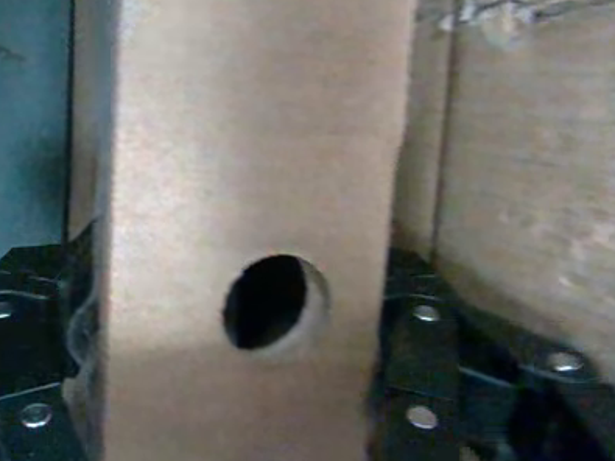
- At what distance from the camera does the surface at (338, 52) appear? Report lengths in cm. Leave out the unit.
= 11.5
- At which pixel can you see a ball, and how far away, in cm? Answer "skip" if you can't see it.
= skip
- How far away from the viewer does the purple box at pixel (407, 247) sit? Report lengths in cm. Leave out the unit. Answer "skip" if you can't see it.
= skip
